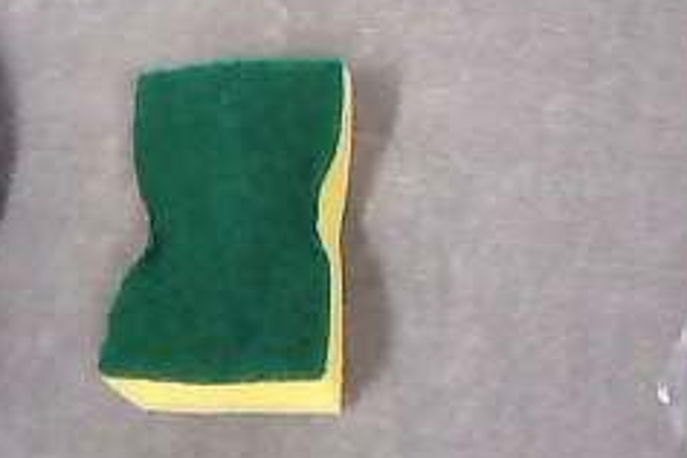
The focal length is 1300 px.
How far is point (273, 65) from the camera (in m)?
0.395
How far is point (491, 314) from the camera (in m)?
0.372
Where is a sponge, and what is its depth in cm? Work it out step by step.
Pixel: (227, 323)
Opposite edges: (220, 408), (229, 61)
Size in the image = √((229 - 220)² + (408 - 61)²) = 347 px
Physical size ≈ 10.4 cm
Distance from the camera = focal length · physical size / size in the image = 1300 · 10.4 / 347 = 39.0 cm
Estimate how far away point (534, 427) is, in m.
0.354
